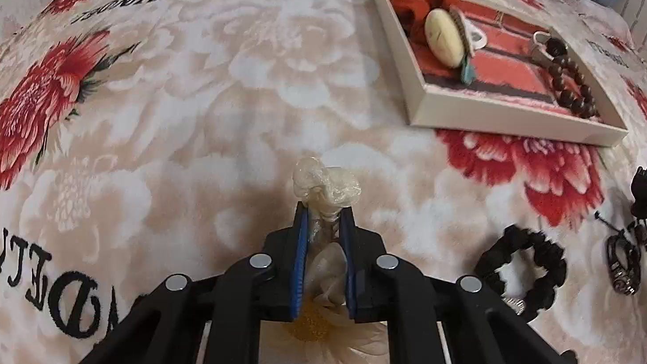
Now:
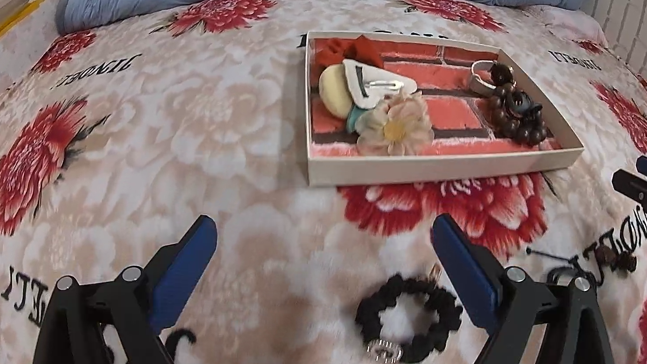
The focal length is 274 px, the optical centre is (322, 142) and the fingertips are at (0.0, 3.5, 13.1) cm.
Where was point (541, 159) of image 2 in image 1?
[600, 132]
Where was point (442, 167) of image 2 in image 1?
[531, 122]
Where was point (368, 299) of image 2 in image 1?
[487, 253]
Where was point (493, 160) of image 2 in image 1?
[570, 123]
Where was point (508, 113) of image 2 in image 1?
[570, 82]
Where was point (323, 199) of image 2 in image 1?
[426, 142]
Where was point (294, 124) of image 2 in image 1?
[377, 60]
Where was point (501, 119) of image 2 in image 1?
[563, 87]
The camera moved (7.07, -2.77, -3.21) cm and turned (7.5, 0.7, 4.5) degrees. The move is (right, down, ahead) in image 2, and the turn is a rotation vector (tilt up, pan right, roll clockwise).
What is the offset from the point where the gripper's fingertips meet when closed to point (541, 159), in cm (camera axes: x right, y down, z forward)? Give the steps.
Match in image 1: (600, 132)
Lens distortion: too large to triangulate
Depth ≈ 21.6 cm
Right of the camera ≈ 22.7 cm
Down from the camera ≈ 1.8 cm
Offset = (right, down, depth) - fingertips = (22.7, 1.8, 21.6) - (0.0, 3.5, 13.1) = (22.7, -1.7, 8.5) cm
Between the fingers? no
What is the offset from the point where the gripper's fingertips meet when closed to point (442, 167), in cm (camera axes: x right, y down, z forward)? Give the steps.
Match in image 1: (531, 122)
Lens distortion: too large to triangulate
Depth ≈ 21.0 cm
Right of the camera ≈ 9.9 cm
Down from the camera ≈ 2.1 cm
Offset = (right, down, depth) - fingertips = (9.9, 2.1, 21.0) - (0.0, 3.5, 13.1) = (9.9, -1.4, 7.9) cm
Between the fingers? no
